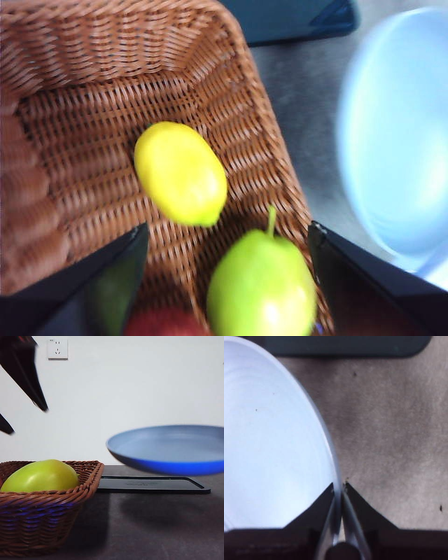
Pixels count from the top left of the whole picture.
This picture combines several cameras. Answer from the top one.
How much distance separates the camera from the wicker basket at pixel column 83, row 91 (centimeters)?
I'd say 23.7 cm.

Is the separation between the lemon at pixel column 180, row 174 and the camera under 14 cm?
No

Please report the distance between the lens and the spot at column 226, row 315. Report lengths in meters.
Estimated at 0.208 m.

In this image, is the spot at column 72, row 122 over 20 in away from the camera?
No

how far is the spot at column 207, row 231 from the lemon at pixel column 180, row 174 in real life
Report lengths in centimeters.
My estimate is 7.6 cm.

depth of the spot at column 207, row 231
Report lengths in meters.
About 0.262 m.

